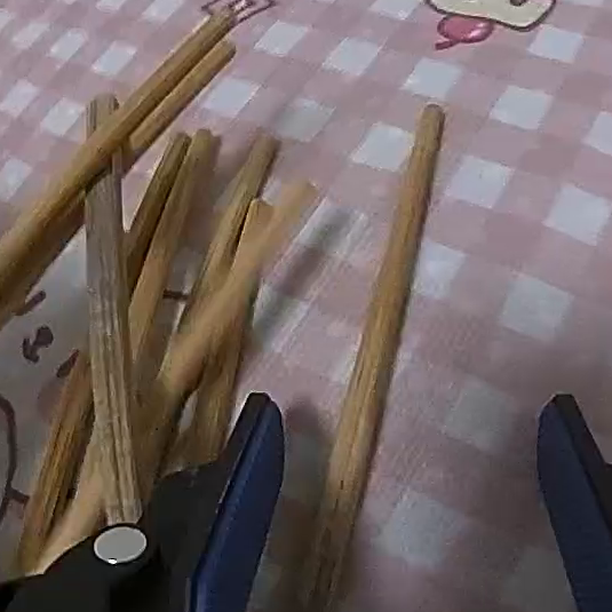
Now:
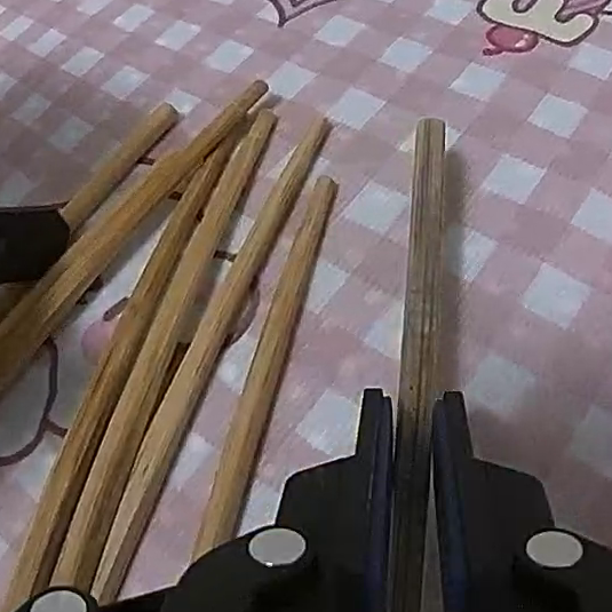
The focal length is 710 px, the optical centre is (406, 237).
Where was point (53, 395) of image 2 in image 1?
[14, 462]
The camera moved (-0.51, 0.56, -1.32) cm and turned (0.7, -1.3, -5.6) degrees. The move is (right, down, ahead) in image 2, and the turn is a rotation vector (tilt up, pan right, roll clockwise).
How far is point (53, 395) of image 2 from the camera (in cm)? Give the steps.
In image 1: (14, 462)
Lens distortion: too large to triangulate
Depth by eye ~ 14.7 cm
